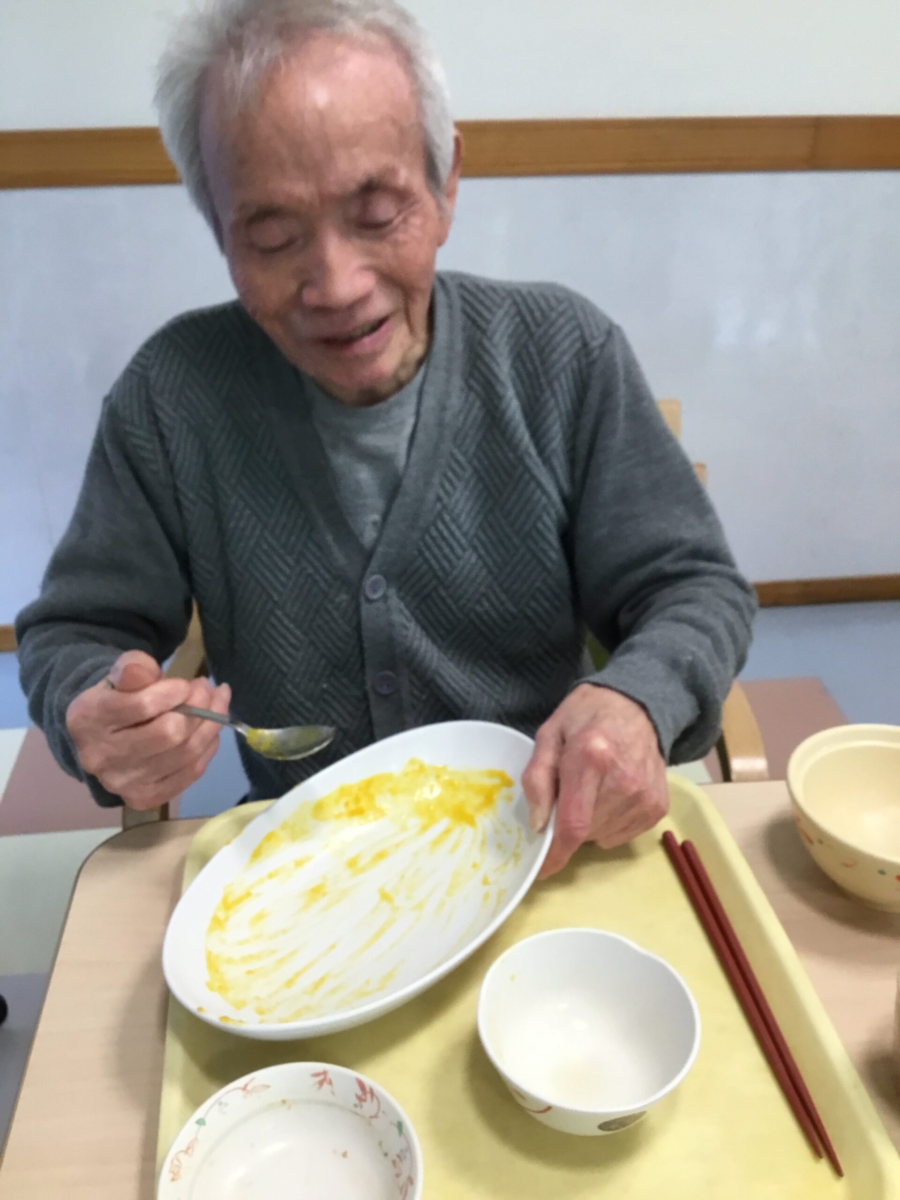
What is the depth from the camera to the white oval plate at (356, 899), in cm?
63.7
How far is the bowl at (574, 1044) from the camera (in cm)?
56.0
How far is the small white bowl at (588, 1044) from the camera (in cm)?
56.0
